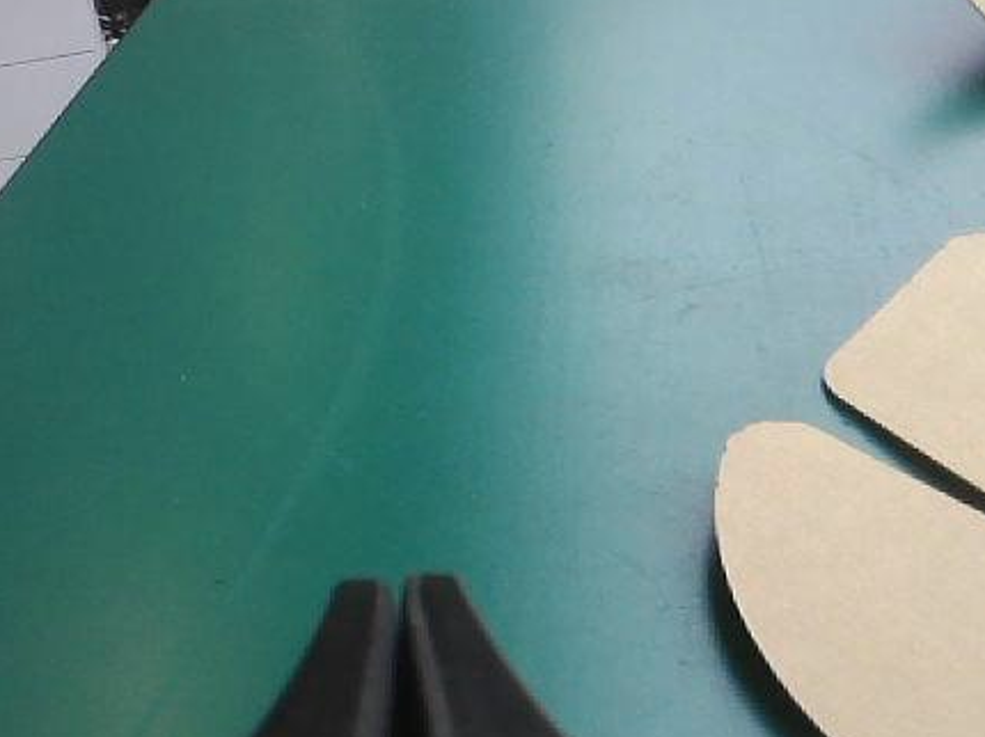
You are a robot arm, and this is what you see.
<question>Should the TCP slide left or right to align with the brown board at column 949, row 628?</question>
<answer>right</answer>
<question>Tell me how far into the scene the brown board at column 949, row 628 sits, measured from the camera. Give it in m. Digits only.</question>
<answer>0.310</answer>
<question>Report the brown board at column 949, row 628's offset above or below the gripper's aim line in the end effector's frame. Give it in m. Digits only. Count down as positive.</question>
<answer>0.105</answer>
